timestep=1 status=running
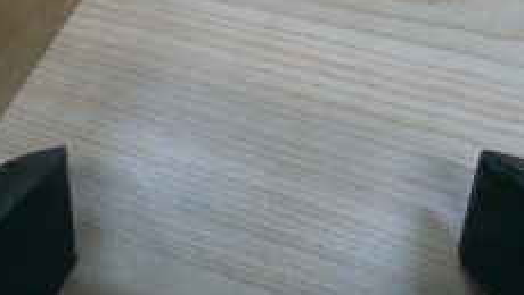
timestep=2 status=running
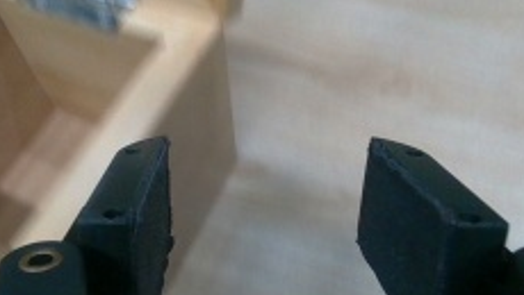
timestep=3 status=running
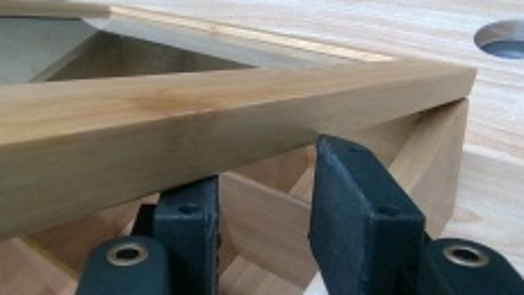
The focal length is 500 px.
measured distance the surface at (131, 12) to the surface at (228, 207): 0.167 m
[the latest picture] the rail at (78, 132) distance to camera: 0.062 m
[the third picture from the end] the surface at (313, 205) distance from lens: 0.107 m
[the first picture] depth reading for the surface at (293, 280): 0.099 m
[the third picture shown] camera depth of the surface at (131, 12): 0.320 m
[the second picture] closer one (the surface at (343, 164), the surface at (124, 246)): the surface at (124, 246)
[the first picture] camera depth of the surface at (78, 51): 0.122 m
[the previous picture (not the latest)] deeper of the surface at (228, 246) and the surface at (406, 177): the surface at (228, 246)
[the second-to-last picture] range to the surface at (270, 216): 0.184 m
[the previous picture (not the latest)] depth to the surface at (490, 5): 0.243 m
